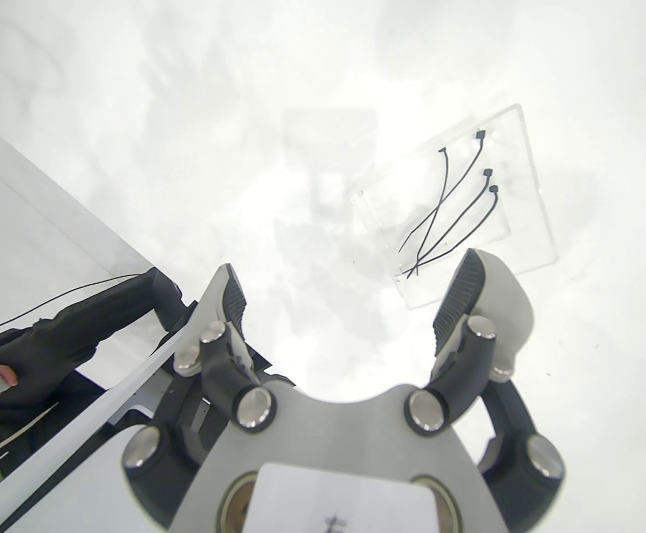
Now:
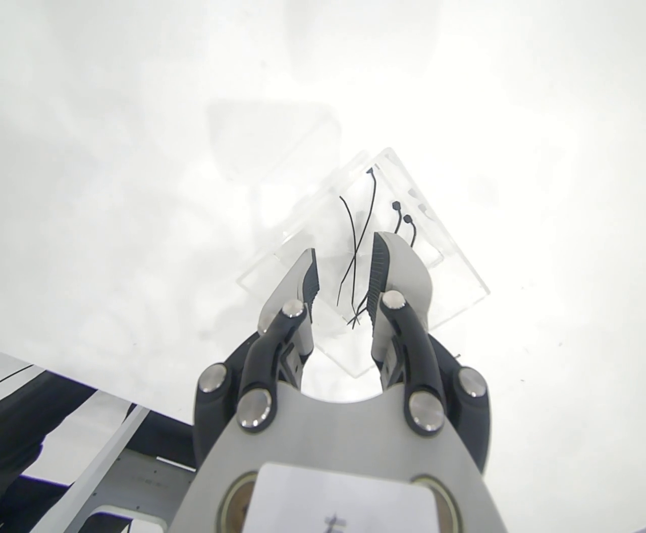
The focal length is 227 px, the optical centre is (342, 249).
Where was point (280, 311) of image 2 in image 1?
moved
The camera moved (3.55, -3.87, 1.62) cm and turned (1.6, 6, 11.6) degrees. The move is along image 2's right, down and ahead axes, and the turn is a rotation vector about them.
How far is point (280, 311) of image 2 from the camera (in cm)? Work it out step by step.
In image 1: it moved, so can't triangulate
Depth: about 8.9 cm
